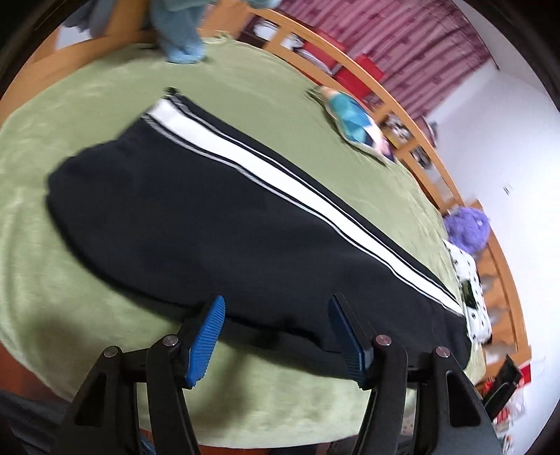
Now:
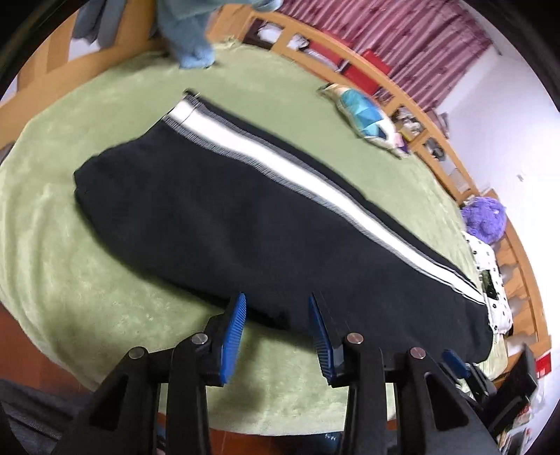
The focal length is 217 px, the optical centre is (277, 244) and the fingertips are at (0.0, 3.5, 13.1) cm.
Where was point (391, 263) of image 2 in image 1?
[374, 271]
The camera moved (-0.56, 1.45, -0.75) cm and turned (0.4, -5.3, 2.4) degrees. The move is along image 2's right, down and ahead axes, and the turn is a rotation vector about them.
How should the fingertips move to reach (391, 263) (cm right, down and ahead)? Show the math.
Match in image 1: (374, 271)
Lens distortion: too large to triangulate
Depth by eye ≈ 27.7 cm
Right of the camera ≈ 16.2 cm
Down from the camera ≈ 2.7 cm
Offset = (right, down, depth) − fingertips = (16.2, 2.7, 27.7) − (0.0, 3.5, 13.1) = (16.2, -0.8, 14.6) cm
Between the fingers? no
